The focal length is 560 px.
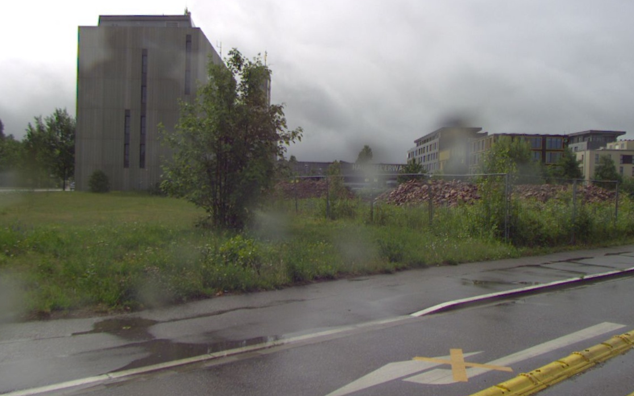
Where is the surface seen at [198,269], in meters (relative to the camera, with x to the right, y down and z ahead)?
(-1.78, 1.03, 8.41)

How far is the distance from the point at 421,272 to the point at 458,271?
81 cm

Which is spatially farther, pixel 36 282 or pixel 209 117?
pixel 209 117

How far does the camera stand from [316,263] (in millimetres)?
9784

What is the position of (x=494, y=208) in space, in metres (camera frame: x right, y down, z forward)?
(4.83, 0.28, 15.68)

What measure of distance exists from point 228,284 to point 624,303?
5688 mm

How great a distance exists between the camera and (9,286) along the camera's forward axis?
7030 millimetres

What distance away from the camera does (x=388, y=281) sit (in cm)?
934

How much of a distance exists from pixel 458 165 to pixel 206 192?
68.3 meters

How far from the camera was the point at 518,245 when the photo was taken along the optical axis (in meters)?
14.6

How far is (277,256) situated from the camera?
9689 millimetres

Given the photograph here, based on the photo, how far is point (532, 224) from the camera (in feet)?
52.1

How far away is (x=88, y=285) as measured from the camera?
723cm

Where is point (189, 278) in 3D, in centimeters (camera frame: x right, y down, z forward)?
(-181, 109, 787)

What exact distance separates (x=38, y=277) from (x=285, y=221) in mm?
13869

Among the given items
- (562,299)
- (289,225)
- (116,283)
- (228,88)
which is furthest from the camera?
(289,225)

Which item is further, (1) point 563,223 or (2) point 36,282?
(1) point 563,223

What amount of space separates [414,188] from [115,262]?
107 ft

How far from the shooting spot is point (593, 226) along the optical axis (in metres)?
17.7

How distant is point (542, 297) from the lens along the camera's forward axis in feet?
29.0

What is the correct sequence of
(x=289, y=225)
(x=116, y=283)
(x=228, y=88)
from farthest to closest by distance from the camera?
(x=289, y=225) → (x=228, y=88) → (x=116, y=283)

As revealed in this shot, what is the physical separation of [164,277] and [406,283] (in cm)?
382
